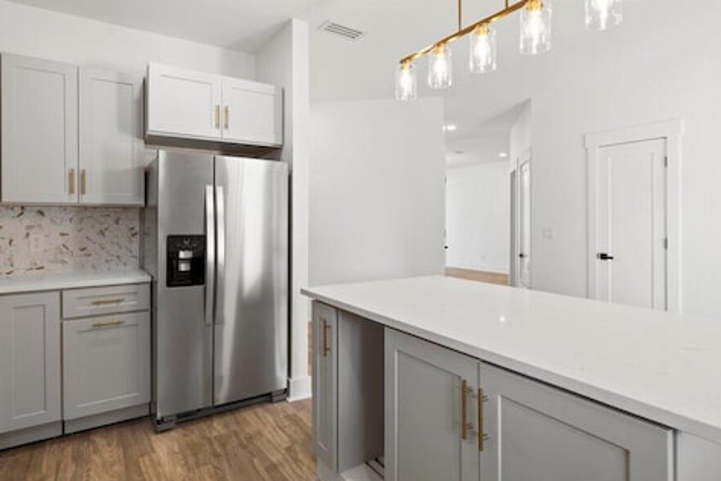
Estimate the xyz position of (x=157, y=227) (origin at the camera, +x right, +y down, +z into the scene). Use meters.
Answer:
(-1.22, -0.09, 2.57)

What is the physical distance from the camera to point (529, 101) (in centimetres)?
498

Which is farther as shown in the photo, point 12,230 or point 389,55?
point 389,55

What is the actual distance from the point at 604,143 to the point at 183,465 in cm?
437

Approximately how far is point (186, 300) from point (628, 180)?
3.97 m

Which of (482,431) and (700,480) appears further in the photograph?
(482,431)

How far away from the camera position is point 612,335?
4.15 ft

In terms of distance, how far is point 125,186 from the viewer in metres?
2.87

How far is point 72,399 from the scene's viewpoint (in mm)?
2526

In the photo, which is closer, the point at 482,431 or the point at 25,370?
the point at 482,431

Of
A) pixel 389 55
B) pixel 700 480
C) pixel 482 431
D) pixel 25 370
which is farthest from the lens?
pixel 389 55

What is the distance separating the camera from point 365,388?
1.98m

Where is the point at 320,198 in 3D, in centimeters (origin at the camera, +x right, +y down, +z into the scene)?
(-39, -43, 421)

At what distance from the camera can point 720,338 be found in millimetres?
1235

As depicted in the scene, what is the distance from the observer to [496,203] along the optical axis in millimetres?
9696

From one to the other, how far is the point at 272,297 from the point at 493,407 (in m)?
2.04

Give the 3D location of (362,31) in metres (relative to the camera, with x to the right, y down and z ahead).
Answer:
(0.01, -1.62, 3.17)

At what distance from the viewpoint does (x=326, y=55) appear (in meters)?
3.65

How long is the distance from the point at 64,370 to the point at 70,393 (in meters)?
0.14

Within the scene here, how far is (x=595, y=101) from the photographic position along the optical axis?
4208mm

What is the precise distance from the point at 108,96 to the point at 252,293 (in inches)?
63.6

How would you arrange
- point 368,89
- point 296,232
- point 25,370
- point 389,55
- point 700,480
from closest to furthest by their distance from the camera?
point 700,480, point 25,370, point 296,232, point 389,55, point 368,89

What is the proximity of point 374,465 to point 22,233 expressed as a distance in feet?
8.79
